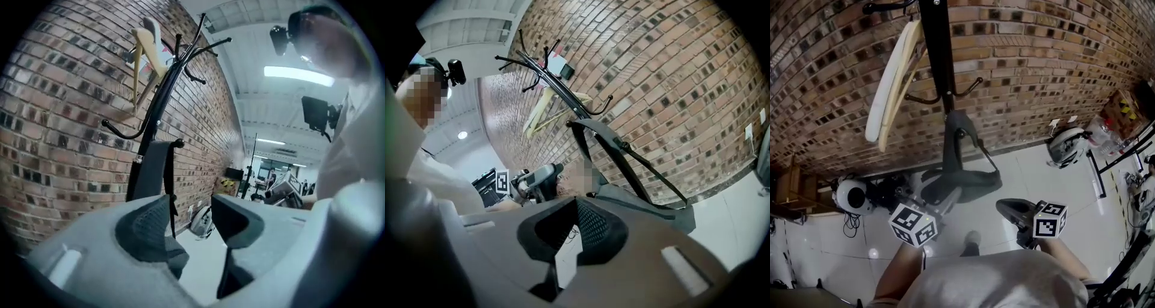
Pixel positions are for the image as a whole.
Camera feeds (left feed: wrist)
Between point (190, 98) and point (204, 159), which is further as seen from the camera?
point (204, 159)

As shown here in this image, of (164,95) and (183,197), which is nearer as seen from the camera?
(164,95)

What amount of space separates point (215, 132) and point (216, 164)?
1.792 ft

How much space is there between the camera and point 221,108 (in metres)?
1.262

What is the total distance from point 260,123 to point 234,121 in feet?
6.135

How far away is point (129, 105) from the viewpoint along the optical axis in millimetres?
367

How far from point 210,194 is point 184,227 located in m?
0.767

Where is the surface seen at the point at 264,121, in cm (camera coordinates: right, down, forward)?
(269.0, -117.7, 276.1)

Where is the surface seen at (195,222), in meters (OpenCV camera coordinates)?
(0.034, 0.965, 1.078)

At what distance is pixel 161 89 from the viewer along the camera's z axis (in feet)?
0.835

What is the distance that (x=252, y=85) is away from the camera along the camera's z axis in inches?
62.84

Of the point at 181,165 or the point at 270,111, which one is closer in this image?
the point at 181,165

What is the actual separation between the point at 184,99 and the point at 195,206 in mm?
1306

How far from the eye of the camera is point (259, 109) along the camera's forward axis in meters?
2.308

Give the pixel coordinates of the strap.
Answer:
(152, 170)

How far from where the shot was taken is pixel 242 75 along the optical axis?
1.434 metres

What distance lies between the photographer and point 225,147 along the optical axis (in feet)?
5.807

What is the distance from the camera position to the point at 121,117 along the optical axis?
0.352 meters
